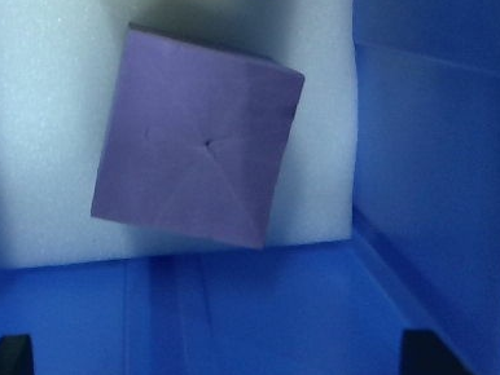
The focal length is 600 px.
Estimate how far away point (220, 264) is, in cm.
26.3
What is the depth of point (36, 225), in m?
0.257
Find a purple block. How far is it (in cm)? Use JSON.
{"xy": [204, 114], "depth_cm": 19.1}
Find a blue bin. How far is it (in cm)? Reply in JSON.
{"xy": [270, 344], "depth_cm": 21.0}
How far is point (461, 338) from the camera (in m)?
0.181
